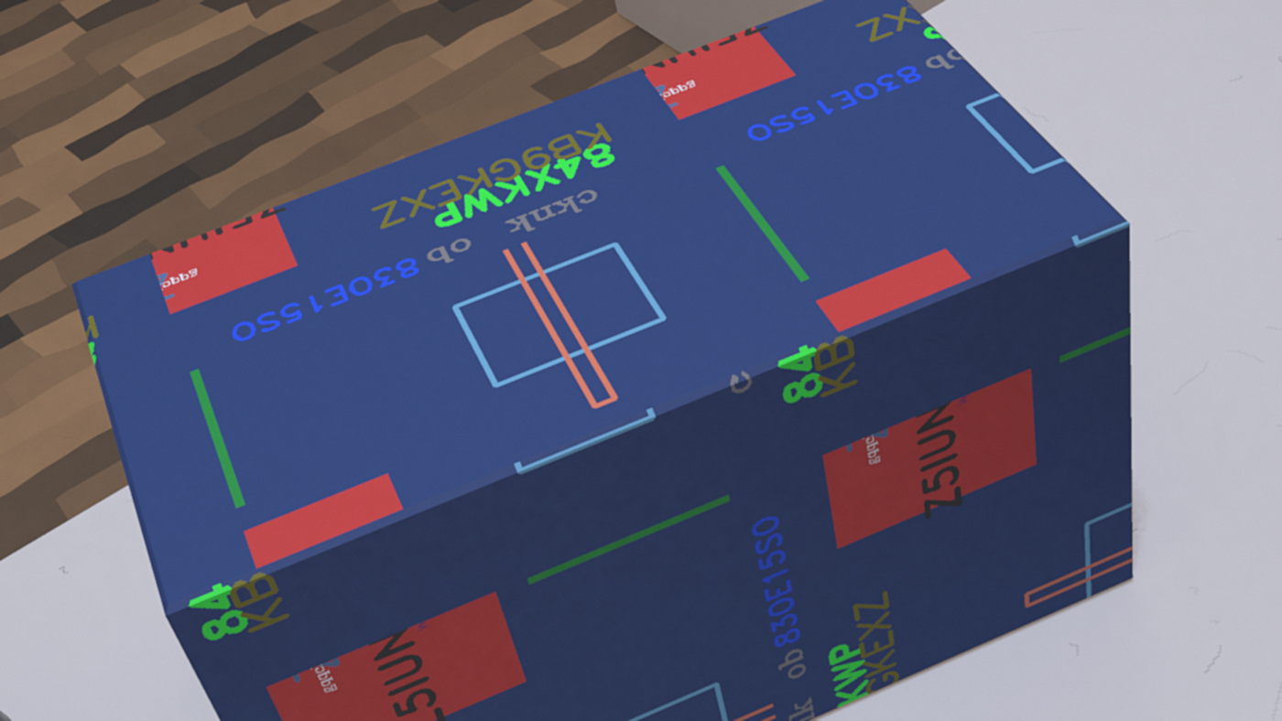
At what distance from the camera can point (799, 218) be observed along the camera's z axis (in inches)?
10.40

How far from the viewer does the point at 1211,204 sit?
0.36 m

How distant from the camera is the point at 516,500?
0.24 meters

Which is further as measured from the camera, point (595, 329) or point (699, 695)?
point (699, 695)

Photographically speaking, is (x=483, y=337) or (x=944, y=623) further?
(x=944, y=623)

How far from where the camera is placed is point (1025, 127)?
0.885ft

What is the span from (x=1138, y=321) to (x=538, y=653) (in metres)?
0.13

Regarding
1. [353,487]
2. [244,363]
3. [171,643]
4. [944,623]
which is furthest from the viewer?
[171,643]

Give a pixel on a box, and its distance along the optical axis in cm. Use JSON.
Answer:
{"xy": [639, 398], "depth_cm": 24.4}

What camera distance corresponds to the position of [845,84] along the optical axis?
28.4 cm

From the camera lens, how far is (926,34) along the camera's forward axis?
11.39 inches

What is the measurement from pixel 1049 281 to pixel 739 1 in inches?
52.59

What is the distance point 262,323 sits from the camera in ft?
0.88

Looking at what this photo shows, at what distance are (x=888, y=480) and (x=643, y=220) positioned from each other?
0.05 m

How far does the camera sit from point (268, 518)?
0.789 ft

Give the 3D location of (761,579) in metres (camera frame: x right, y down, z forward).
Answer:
(0.016, 0.029, 0.269)

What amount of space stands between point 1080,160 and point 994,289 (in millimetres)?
131

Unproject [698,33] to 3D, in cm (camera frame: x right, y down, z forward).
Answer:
(4.7, -27.0, 164.9)
